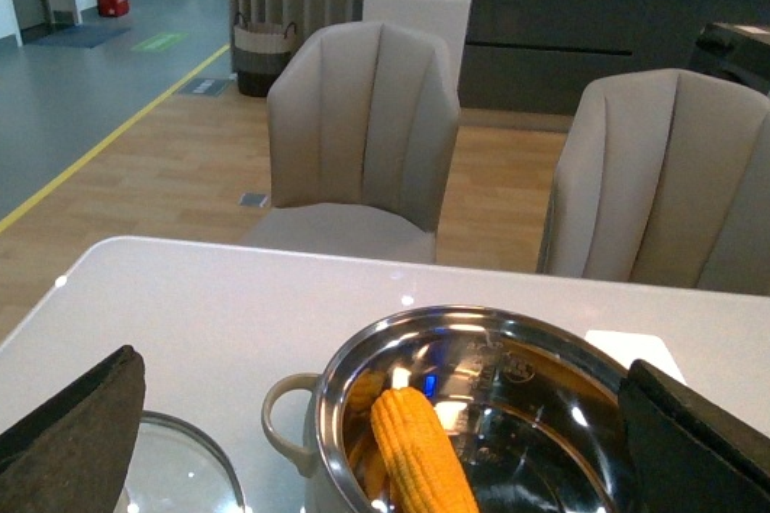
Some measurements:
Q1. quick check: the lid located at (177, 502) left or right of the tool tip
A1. left

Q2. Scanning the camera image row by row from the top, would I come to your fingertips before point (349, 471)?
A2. yes

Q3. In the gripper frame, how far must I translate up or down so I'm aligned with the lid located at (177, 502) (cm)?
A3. down: 34.8 centimeters

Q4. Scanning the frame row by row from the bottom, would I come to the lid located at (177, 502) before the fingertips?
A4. yes

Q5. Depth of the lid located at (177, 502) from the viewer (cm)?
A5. 47.5 centimeters

